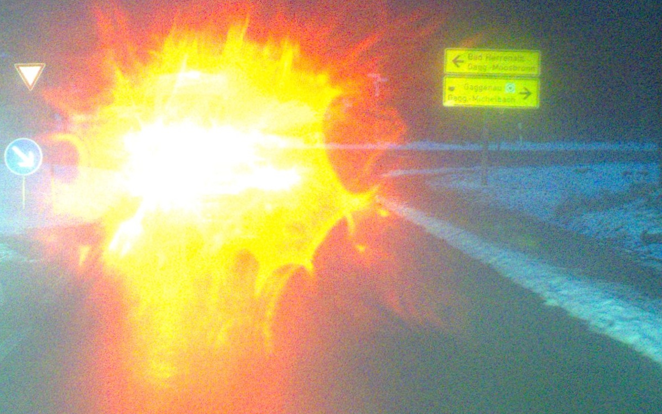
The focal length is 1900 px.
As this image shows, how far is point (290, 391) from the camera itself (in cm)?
1162

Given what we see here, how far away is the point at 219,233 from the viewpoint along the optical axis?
77.0 feet

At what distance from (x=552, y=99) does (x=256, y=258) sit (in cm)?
2137

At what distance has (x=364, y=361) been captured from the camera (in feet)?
42.6

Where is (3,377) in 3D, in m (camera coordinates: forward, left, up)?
(12.19, 2.11, -1.09)

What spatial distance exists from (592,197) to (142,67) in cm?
1581

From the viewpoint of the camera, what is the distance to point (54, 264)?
30668 mm

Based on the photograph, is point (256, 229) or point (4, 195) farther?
point (4, 195)

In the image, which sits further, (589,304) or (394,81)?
(394,81)

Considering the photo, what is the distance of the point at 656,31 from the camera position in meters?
43.2

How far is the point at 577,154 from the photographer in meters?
43.7

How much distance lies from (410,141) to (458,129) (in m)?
1.12

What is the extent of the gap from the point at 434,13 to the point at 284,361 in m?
31.1

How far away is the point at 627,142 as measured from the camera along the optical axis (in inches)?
1713

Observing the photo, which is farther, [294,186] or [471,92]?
[471,92]

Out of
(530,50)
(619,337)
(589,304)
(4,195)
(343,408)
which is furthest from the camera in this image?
(530,50)

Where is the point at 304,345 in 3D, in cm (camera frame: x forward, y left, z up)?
(1413, 19, -102)

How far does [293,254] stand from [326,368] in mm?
11057

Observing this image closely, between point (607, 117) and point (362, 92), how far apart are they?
18.5 ft

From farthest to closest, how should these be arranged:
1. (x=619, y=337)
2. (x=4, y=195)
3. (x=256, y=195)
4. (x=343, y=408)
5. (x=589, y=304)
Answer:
(x=4, y=195), (x=256, y=195), (x=589, y=304), (x=619, y=337), (x=343, y=408)

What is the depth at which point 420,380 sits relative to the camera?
39.0 feet

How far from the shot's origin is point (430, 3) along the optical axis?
43740mm

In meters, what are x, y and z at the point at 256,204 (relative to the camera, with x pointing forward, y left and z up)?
(23.48, 0.92, 0.03)
